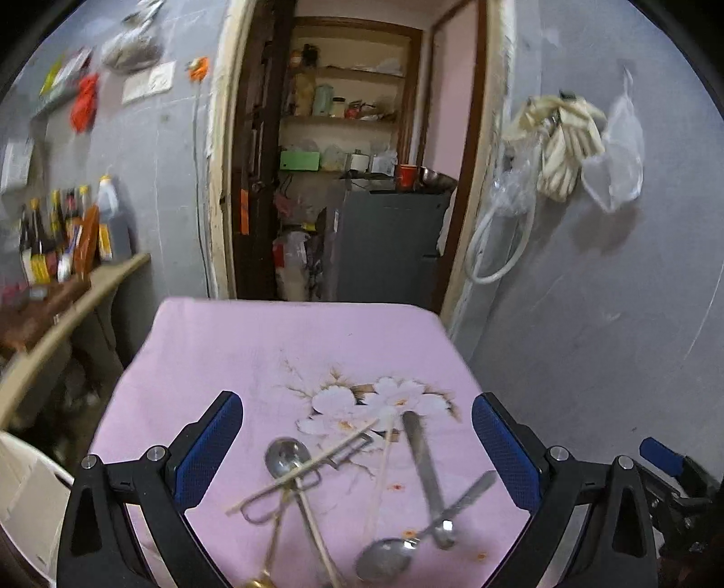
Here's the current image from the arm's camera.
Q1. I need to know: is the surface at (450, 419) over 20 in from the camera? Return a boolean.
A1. false

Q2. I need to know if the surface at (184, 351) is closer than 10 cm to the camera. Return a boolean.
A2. false

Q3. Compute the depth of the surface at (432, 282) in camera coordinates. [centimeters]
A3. 122.4 cm

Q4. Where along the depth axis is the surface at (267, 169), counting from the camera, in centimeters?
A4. 128.2 cm

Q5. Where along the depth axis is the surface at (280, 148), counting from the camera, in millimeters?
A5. 1554 mm

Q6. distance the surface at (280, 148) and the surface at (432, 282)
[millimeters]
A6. 1321 mm

